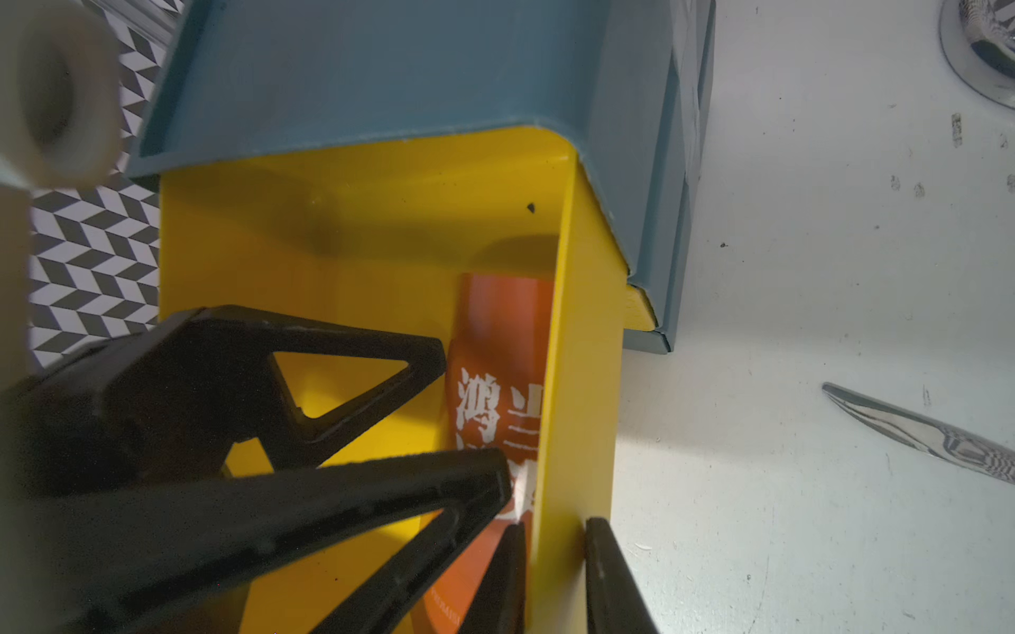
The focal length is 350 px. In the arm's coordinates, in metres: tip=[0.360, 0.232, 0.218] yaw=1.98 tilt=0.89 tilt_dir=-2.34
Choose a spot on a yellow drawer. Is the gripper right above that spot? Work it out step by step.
Yellow drawer: at (591, 384)
Going straight down, the gripper lands at: (649, 487)
Offset right in the picture ≈ 0.016 m, after correcting for the viewing angle (in raw pixels, the point is left of the landing spot)
Offset up in the picture ≈ 0.035 m
Picture right, in the arm's axes = (cos(yaw), sin(yaw)) = (cos(1.98), sin(1.98)) = (-0.398, 0.917)
Picture up, in the arm's axes = (-sin(yaw), cos(yaw)) = (-0.917, -0.398)
Move = offset right × picture right + offset up × picture up = 0.016 × (-0.398, 0.917) + 0.035 × (-0.917, -0.398) = (-0.038, 0.001) m
New position = tip + move = (0.360, 0.232) + (-0.038, 0.001) = (0.322, 0.233) m
Distance to move = √((-0.038)² + 0.001²) = 0.038 m
Lined up (within 0.02 m)? 0.038 ≥ 0.02, so no
